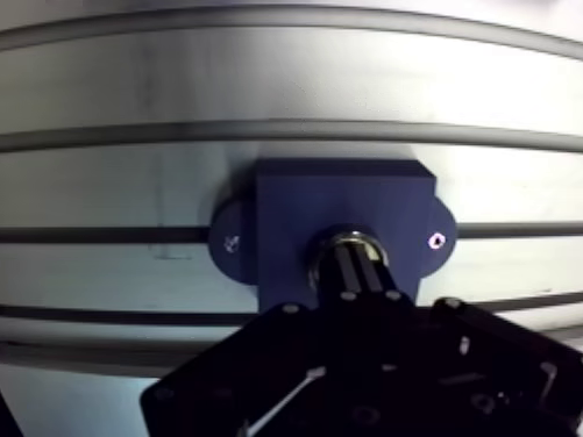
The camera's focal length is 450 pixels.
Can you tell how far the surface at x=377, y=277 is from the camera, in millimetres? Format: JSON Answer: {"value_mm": 154}
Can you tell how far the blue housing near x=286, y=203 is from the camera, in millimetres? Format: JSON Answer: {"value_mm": 179}
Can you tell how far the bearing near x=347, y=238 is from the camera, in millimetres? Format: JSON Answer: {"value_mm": 180}
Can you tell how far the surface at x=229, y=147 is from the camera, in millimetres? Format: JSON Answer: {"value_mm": 192}
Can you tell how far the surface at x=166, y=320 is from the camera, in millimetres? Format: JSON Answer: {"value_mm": 231}
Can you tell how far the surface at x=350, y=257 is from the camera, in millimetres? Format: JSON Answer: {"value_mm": 166}
